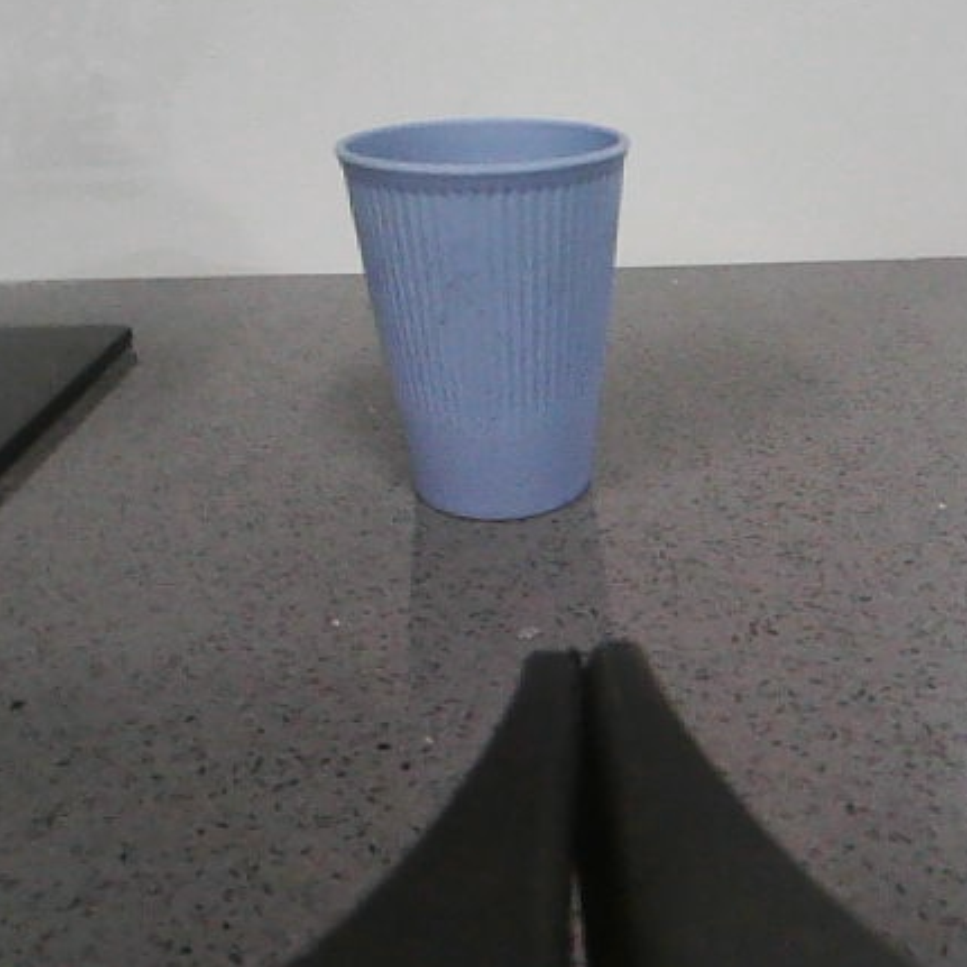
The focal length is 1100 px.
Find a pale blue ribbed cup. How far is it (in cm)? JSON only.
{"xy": [485, 216], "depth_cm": 28.0}
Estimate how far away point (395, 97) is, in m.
0.548
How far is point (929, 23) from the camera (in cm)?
54.2
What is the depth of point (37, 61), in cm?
53.2
